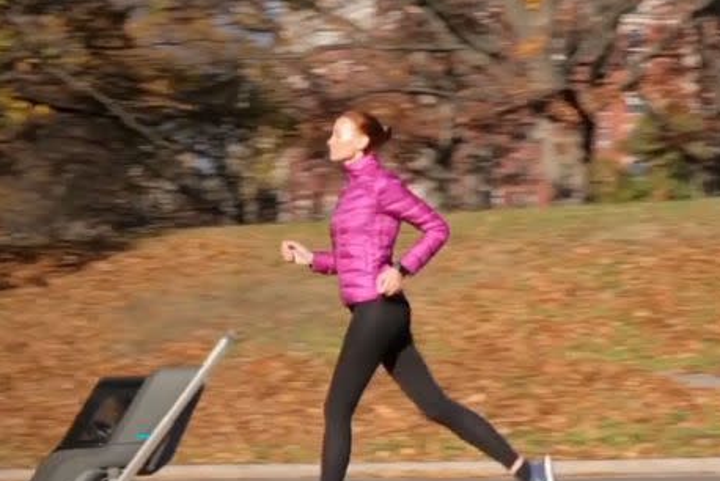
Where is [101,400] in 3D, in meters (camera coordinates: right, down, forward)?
(-1.05, 0.65, 7.45)

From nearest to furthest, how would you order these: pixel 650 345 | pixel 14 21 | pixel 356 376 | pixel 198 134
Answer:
pixel 356 376 → pixel 650 345 → pixel 14 21 → pixel 198 134

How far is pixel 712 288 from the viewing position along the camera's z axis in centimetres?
1504

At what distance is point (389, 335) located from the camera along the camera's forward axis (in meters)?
7.41

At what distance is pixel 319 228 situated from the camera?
18.7 meters

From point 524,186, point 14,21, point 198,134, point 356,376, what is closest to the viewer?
point 356,376

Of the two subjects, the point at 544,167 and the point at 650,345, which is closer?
the point at 650,345

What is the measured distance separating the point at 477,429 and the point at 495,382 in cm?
551

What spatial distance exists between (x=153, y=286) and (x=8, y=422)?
359cm

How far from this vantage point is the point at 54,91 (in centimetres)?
2188

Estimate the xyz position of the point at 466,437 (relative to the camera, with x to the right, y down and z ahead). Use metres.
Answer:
(0.44, 0.82, 7.63)

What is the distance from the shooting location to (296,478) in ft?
35.7

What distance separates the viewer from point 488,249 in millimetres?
16676

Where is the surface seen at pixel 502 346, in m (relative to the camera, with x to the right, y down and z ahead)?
(1.08, 0.81, 14.02)

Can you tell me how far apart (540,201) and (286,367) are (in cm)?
1406

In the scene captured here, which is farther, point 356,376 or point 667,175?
point 667,175

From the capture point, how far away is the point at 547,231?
17.1 m

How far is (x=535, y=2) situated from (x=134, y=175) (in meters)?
6.26

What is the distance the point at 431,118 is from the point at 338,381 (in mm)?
19273

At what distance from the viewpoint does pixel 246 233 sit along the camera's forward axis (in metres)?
18.1

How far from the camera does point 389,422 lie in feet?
40.1

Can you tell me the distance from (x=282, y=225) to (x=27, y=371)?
202 inches

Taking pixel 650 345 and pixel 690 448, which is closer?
pixel 690 448
